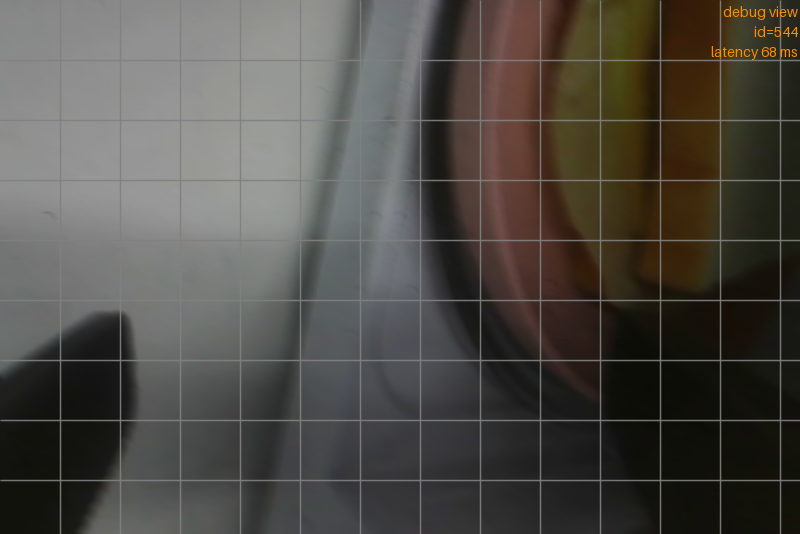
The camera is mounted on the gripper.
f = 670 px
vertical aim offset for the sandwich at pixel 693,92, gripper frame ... Up 2.8cm
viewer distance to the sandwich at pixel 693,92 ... 19.5cm
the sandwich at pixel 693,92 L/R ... Right
